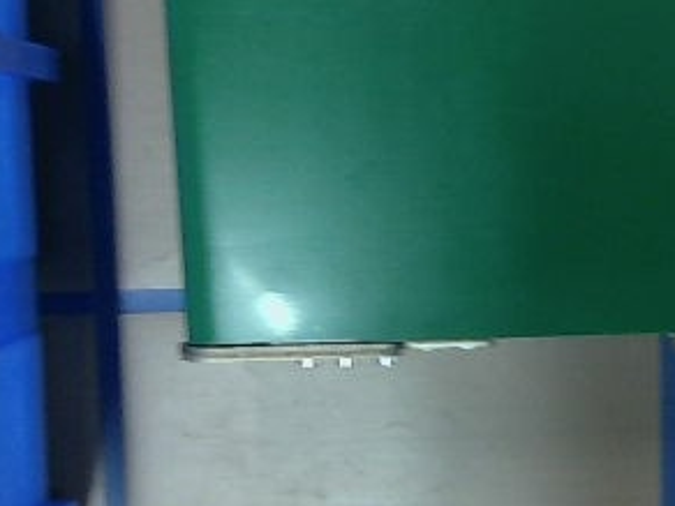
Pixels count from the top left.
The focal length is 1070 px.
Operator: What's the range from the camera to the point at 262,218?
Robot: 39.0 cm
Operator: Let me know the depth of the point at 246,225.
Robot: 39.1 cm
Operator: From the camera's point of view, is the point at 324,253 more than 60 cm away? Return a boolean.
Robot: False
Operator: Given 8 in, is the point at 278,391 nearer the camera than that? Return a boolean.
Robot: False
